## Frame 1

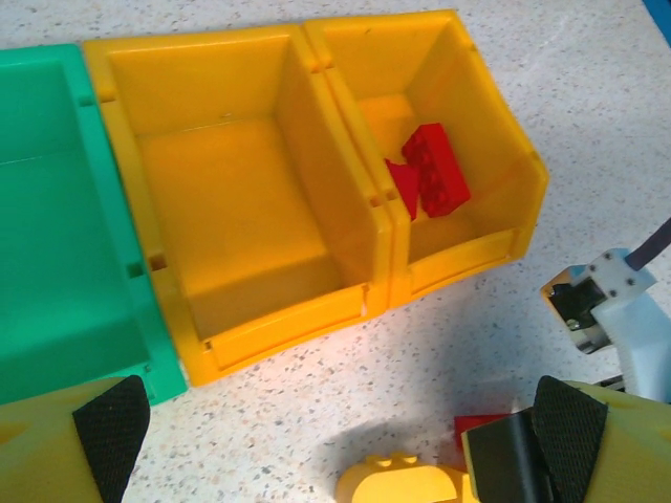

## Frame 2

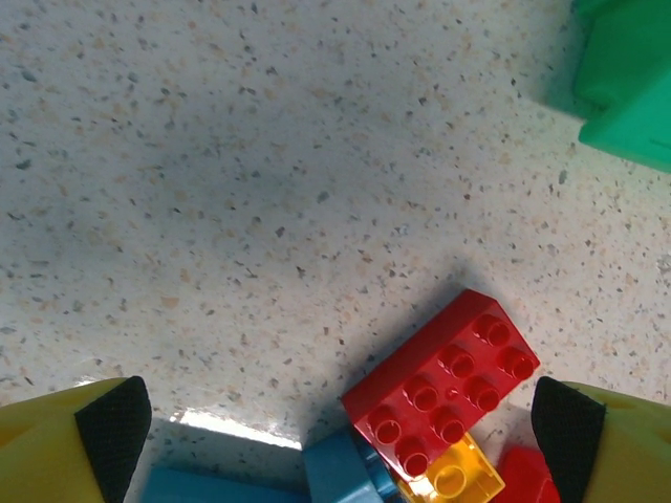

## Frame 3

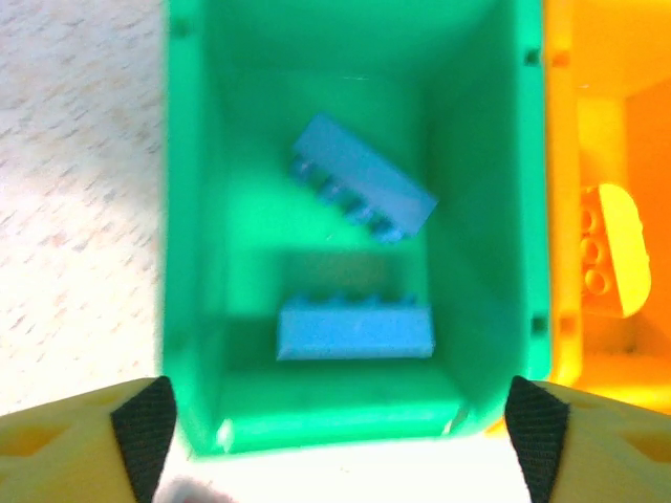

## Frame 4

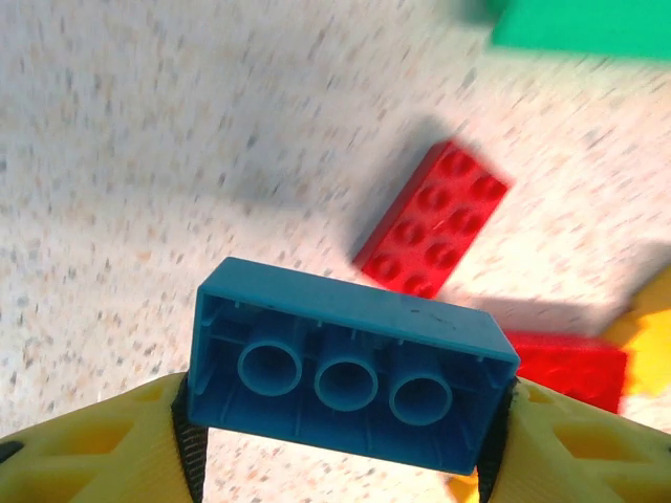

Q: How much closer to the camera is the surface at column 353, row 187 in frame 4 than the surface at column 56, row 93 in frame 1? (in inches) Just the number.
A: 1.6
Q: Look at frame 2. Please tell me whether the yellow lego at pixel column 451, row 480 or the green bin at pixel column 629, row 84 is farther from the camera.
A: yellow lego
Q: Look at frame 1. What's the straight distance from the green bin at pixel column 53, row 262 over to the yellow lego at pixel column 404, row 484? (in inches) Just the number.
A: 9.4
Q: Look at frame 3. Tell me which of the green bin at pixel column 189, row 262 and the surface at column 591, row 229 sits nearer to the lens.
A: green bin at pixel column 189, row 262
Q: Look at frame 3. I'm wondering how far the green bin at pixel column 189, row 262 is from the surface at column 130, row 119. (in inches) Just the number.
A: 4.3
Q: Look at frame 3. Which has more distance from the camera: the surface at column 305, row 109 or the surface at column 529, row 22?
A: surface at column 305, row 109
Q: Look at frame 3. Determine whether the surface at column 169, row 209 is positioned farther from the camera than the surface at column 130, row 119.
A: No
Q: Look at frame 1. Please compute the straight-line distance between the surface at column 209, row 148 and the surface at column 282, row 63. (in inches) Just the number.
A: 3.0
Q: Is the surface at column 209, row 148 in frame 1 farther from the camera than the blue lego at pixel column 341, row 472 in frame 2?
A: Yes
